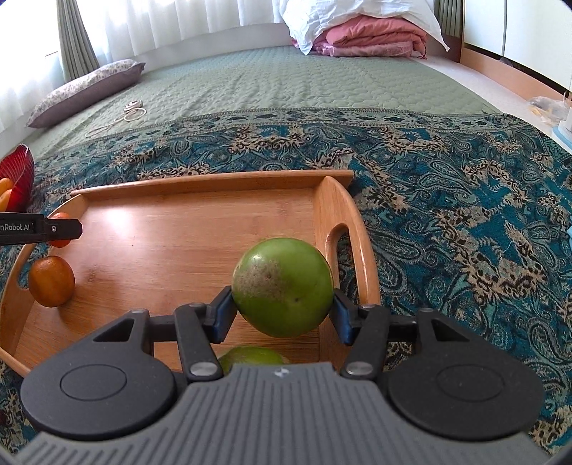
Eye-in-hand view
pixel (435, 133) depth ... 36.8 centimetres
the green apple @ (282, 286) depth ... 11.0 centimetres
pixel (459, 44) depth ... 96.4 centimetres
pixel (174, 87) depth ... 76.8 centimetres
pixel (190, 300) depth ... 19.1 centimetres
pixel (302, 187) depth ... 27.6 centimetres
